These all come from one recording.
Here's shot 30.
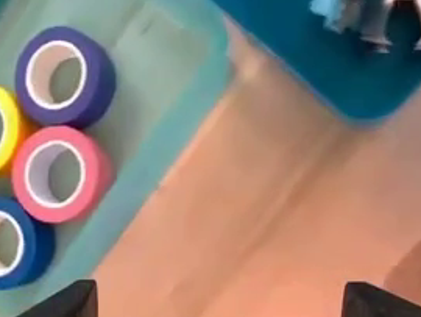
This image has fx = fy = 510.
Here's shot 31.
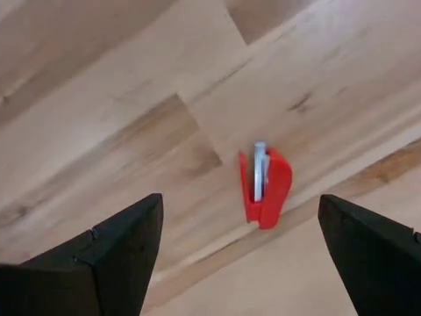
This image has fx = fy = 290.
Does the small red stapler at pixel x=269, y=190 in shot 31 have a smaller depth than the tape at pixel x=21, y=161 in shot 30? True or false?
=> true
